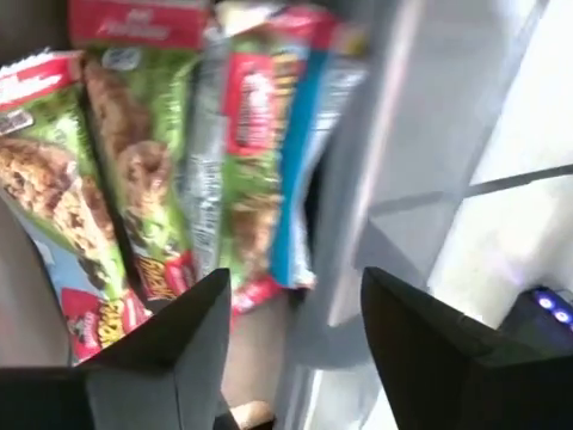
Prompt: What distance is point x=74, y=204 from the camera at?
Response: It's about 11.4 cm away.

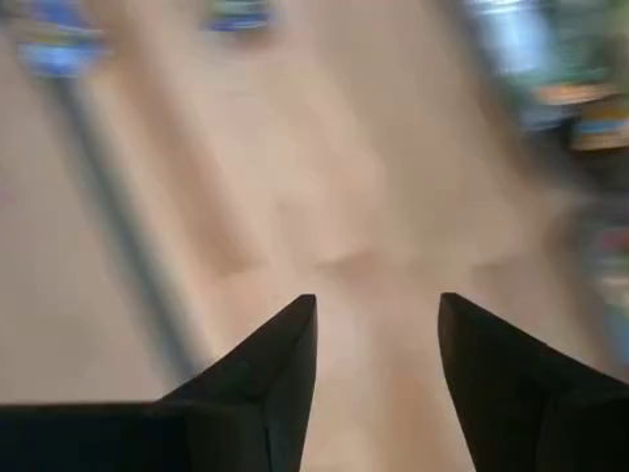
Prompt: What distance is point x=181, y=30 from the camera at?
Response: It's about 29.5 cm away.

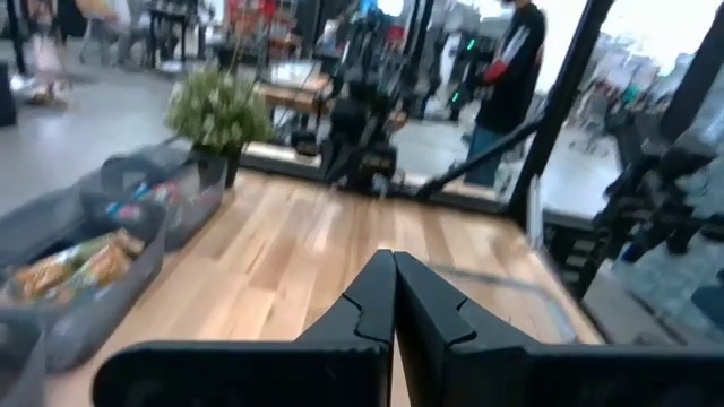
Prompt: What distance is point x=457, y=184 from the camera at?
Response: It's about 96.7 cm away.

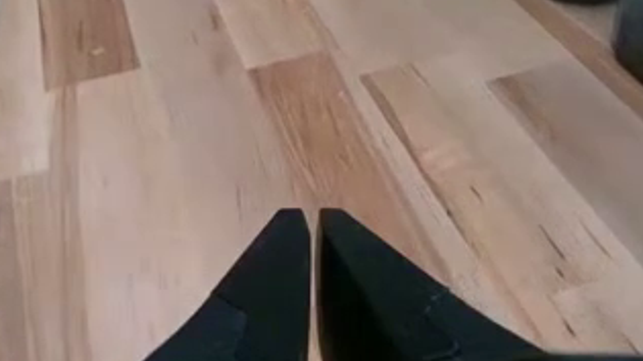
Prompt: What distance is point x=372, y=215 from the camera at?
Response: It's about 23.5 cm away.

